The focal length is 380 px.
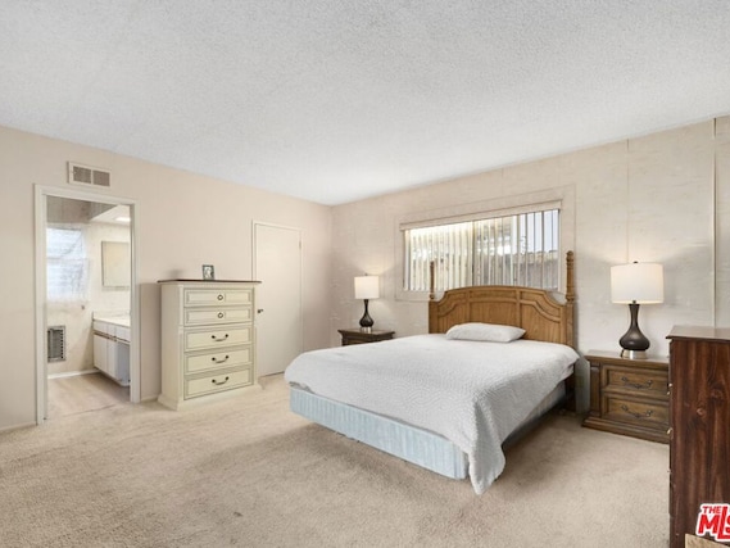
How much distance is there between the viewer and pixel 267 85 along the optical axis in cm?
245

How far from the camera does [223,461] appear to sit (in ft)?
8.32

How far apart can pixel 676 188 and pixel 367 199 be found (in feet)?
11.1

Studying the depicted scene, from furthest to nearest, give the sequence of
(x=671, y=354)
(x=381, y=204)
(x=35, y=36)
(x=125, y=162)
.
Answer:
(x=381, y=204) → (x=125, y=162) → (x=35, y=36) → (x=671, y=354)

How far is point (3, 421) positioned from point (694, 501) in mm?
4448

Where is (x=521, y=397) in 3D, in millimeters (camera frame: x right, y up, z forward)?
(983, -778, 2477)

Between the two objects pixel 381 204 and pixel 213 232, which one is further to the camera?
pixel 381 204

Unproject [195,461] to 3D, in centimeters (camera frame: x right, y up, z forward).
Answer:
(-114, -126, 253)

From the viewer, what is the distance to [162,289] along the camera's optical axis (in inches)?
155

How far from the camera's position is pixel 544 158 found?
3.95 metres

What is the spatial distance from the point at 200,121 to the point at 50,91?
37.5 inches

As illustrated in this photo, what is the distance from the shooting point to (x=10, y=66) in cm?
217

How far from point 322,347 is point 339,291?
873mm

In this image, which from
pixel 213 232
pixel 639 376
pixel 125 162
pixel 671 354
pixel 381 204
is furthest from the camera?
pixel 381 204

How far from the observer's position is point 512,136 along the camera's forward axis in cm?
337

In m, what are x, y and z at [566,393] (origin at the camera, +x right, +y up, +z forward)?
(1.82, -1.09, 3.59)

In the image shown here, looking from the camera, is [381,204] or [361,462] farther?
[381,204]

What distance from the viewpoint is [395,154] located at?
3784mm

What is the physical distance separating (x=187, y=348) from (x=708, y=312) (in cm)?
449

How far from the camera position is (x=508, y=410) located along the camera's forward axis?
232cm

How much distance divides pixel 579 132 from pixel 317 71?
232 centimetres

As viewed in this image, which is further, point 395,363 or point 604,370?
point 604,370

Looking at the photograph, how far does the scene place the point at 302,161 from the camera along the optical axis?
3.93m
